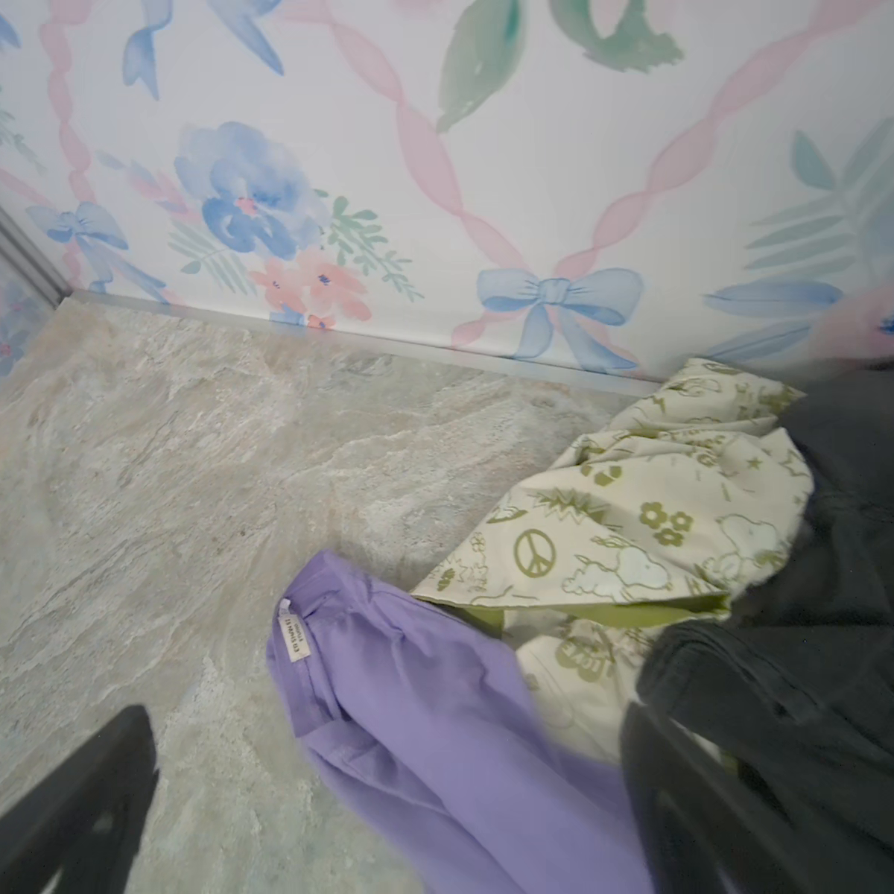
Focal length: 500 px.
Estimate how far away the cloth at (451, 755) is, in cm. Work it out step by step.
True span ≈ 12.2 cm
Edge pixels: (375, 830), (525, 684)
Apparent span = √((525 - 375)² + (830 - 684)²) = 209 px
Distance = focal length × true span / apparent span = 500 × 12.2 / 209 = 29.2 cm
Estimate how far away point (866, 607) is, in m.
0.289
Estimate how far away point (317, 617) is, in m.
0.413
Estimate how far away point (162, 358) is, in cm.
61.0
